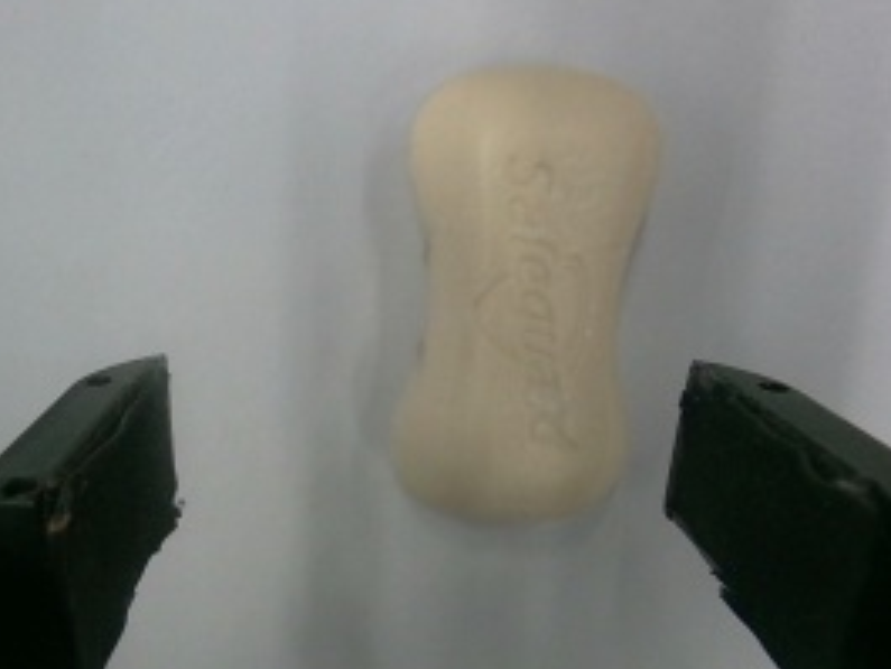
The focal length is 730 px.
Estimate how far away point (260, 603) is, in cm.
18.4
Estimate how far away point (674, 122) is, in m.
0.165
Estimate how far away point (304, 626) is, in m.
0.185
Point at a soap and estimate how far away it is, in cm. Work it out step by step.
Location: (522, 287)
Edge pixels: (513, 518), (540, 65)
Size in pixels = sqrt((540 - 513)^2 + (518 - 65)^2) = 454 px
Real size: about 9.1 cm
Distance from the camera = focal length * real size / size in pixels = 730 * 9.1 / 454 = 14.6 cm
